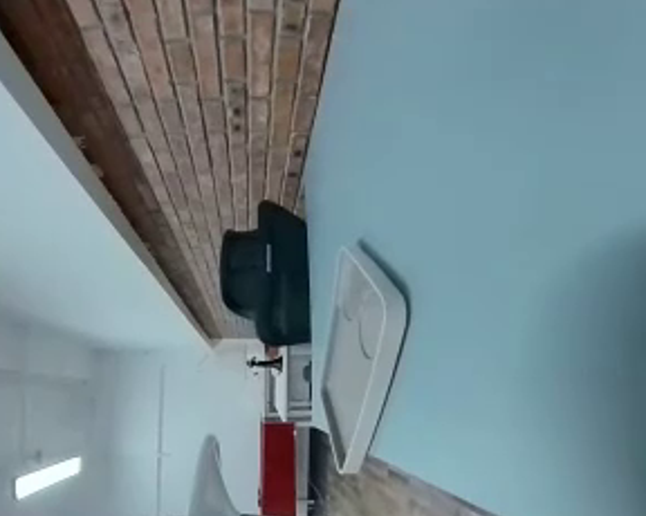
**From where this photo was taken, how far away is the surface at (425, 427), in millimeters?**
327 mm, roughly.

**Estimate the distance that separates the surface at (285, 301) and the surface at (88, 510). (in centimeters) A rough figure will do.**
It comes to 481 cm.

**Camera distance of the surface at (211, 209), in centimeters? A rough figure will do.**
Approximately 137 cm.

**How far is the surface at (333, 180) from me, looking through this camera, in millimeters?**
796 mm or so.

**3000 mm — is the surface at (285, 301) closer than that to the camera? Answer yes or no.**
Yes.

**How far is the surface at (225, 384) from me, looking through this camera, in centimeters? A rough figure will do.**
415 cm from the camera.

